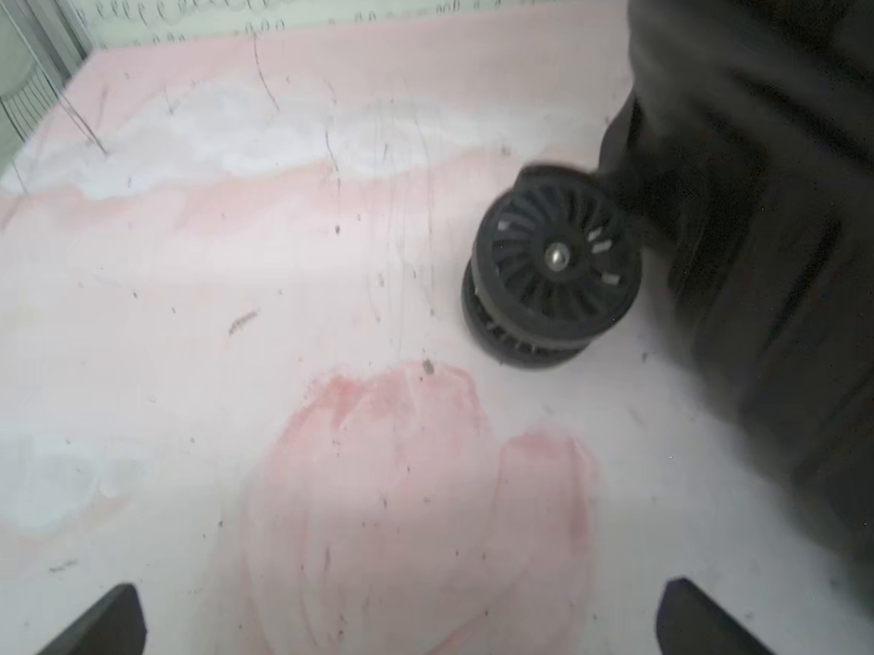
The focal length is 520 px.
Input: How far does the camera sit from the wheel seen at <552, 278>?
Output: Estimated at 15.7 cm.
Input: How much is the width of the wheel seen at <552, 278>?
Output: Probably around 6.2 cm.
